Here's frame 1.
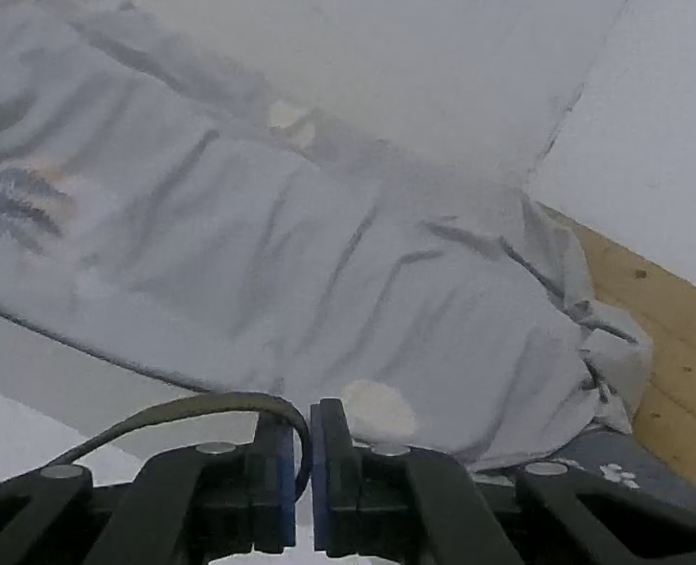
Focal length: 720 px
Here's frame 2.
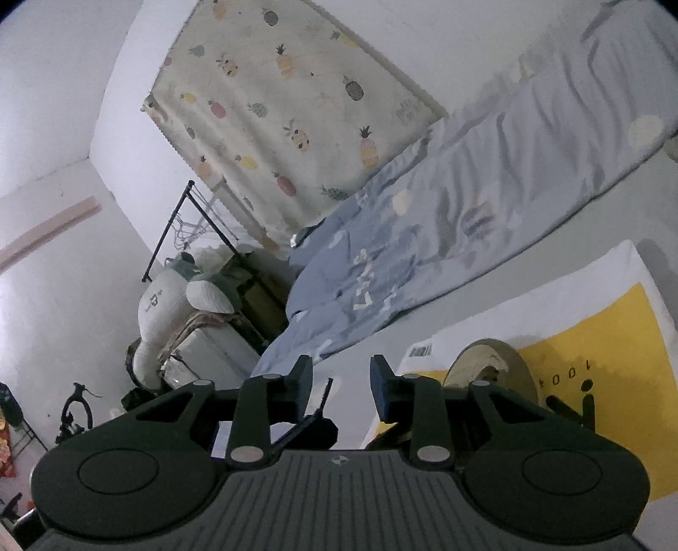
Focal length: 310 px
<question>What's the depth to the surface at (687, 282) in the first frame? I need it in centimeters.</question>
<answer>About 121.5 centimetres</answer>
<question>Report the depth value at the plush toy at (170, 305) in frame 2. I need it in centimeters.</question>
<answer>About 135.9 centimetres</answer>
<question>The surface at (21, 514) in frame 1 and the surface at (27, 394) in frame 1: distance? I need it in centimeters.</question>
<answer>About 37.9 centimetres</answer>
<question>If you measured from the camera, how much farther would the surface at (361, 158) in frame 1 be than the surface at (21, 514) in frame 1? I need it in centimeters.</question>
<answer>About 113.6 centimetres</answer>
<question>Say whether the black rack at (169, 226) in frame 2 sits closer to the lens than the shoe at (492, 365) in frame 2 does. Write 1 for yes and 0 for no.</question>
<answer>0</answer>
